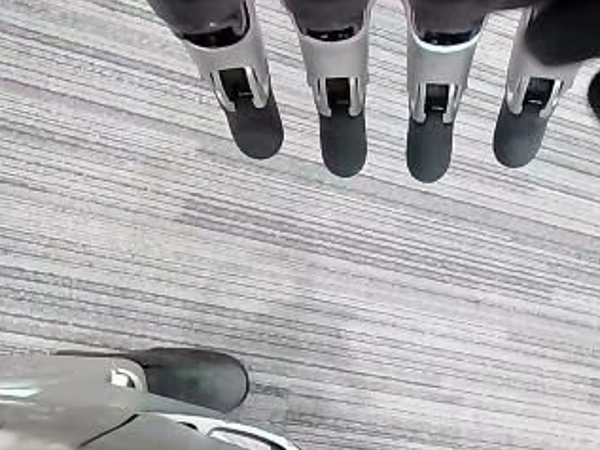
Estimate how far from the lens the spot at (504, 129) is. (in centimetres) Looks like 16.1 cm.
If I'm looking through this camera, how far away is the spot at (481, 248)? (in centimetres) 62.0 cm from the camera.
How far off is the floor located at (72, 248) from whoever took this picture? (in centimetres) It's roughly 58.3 cm from the lens.
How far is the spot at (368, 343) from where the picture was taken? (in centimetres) Around 59.1 cm.
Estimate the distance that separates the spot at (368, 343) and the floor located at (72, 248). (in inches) ~11.5 in
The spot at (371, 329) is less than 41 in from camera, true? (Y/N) Y
